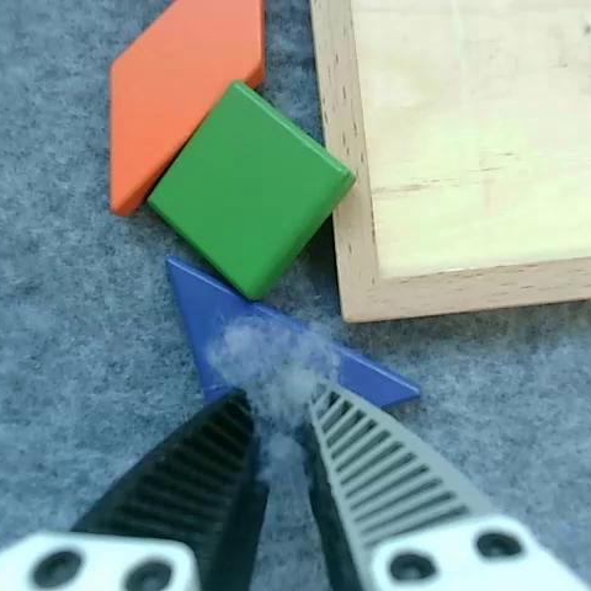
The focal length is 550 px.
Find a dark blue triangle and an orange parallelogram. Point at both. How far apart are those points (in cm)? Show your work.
Dark blue triangle: at (224, 334), depth ≈ 12.3 cm
Orange parallelogram: at (180, 86), depth ≈ 12.6 cm
Offset across the image ≈ 5.7 cm
Depth offset = 12.6 - 12.3 = 0.3 cm
Total distance = √(offset across the image² + depth offset²) = √(5.7² + 0.3²) = 5.7 cm
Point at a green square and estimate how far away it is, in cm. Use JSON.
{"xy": [250, 185], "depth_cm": 11.9}
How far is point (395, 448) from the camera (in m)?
0.09
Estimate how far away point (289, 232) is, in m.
0.12
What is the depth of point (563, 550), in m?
0.12
